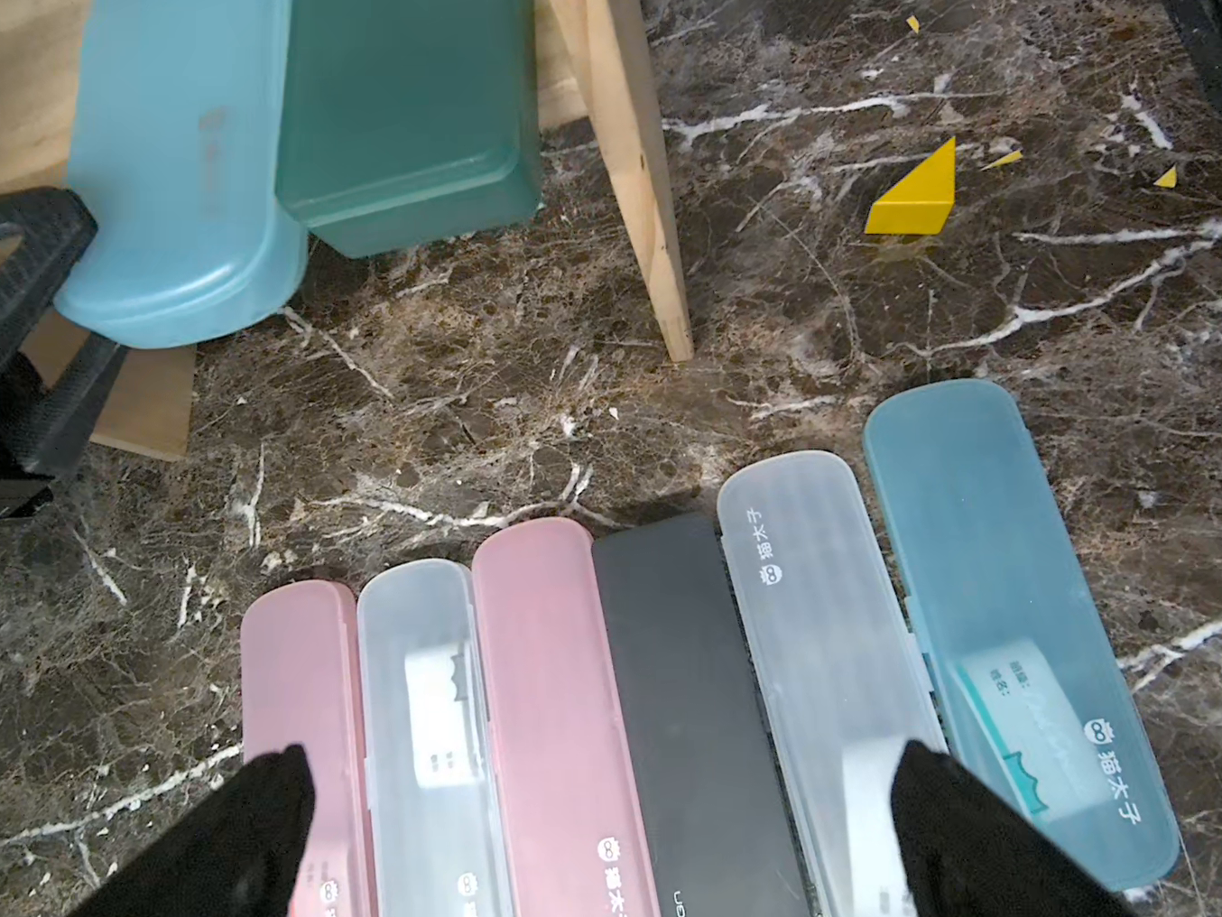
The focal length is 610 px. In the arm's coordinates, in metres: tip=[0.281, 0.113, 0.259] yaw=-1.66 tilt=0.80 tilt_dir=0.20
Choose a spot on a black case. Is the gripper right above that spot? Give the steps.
Black case: at (731, 883)
Going straight down, the gripper lands at: (726, 677)
Error right in the image ≈ -0.003 m
Error up in the image ≈ -0.087 m
Image right, in the arm's axes = (cos(yaw), sin(yaw)) = (cos(-1.66), sin(-1.66)) = (-0.089, -0.996)
Image up, in the arm's axes = (-sin(yaw), cos(yaw)) = (0.996, -0.089)
Move = error right · image right + error up · image up = -0.003 · (-0.089, -0.996) + (-0.087) · (0.996, -0.089) = (-0.086, 0.011) m
Goal = tip + move = (0.281, 0.113) + (-0.086, 0.011) = (0.195, 0.124) m
Distance to move = √((-0.086)² + 0.011²) = 0.087 m
Lined up (within 0.02 m)? 0.087 ≥ 0.02, so no
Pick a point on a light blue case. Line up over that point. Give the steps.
Light blue case: at (1044, 728)
Going straight down, the gripper lands at: (726, 677)
Error right in the image ≈ 0.139 m
Error up in the image ≈ -0.017 m
Image right, in the arm's axes = (cos(yaw), sin(yaw)) = (cos(-1.66), sin(-1.66)) = (-0.089, -0.996)
Image up, in the arm's axes = (-sin(yaw), cos(yaw)) = (0.996, -0.089)
Move = error right · image right + error up · image up = 0.139 · (-0.089, -0.996) + (-0.017) · (0.996, -0.089) = (-0.029, -0.137) m
Goal = tip + move = (0.281, 0.113) + (-0.029, -0.137) = (0.252, -0.024) m
Distance to move = √((-0.029)² + (-0.137)²) = 0.140 m
Lined up before the move (within 0.02 m)? 0.140 ≥ 0.02, so no
